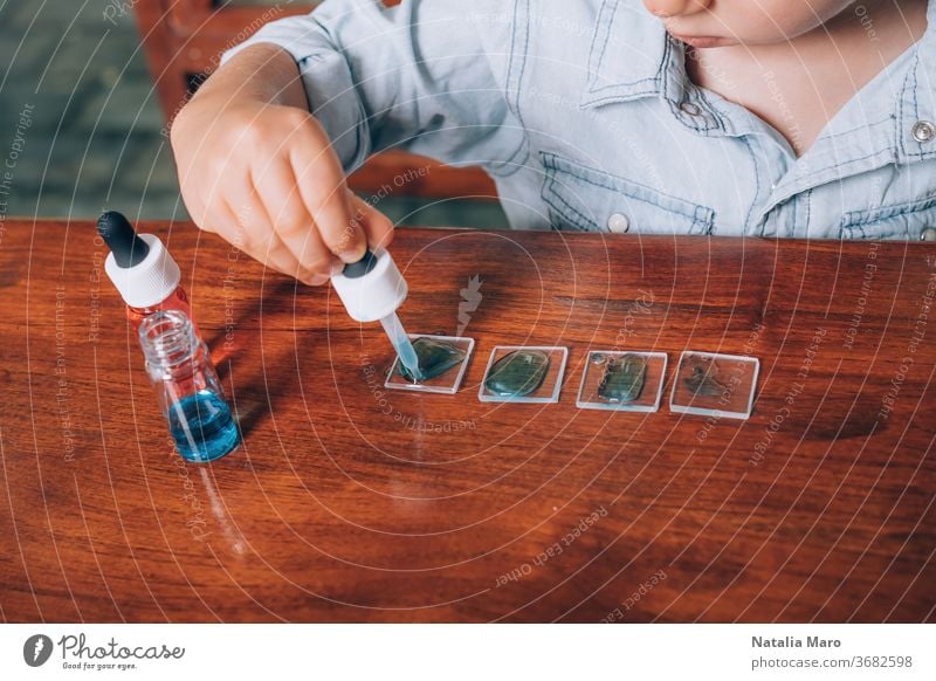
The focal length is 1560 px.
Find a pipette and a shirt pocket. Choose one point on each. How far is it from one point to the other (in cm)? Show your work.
Pipette: pixel (378, 301), depth ≈ 56.6 cm
Shirt pocket: pixel (616, 203), depth ≈ 71.8 cm
Offset in the image plane ≈ 11.2 cm
Depth offset = 71.8 - 56.6 = 15.2 cm
Distance = sqrt(offset in the image plane^2 + depth offset^2) = sqrt(11.2^2 + 15.2^2) = 18.9 cm
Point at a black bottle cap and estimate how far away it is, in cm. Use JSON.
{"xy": [122, 239], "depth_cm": 57.4}
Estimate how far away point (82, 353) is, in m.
0.61
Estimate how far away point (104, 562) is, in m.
0.54
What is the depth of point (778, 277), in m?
0.60
